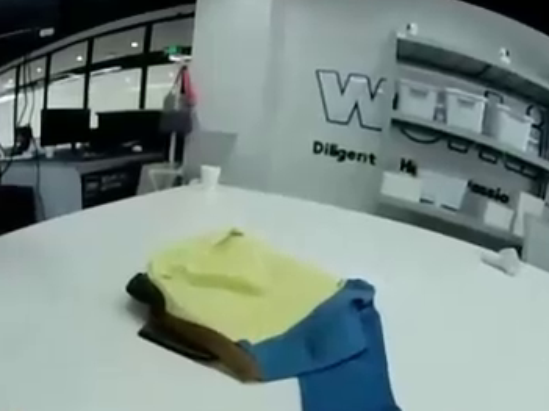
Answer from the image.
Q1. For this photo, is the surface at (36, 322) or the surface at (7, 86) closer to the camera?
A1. the surface at (36, 322)

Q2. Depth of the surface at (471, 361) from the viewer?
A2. 1.1 ft

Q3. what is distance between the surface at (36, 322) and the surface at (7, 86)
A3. 21.2 ft

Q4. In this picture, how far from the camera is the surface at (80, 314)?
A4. 1.0 ft

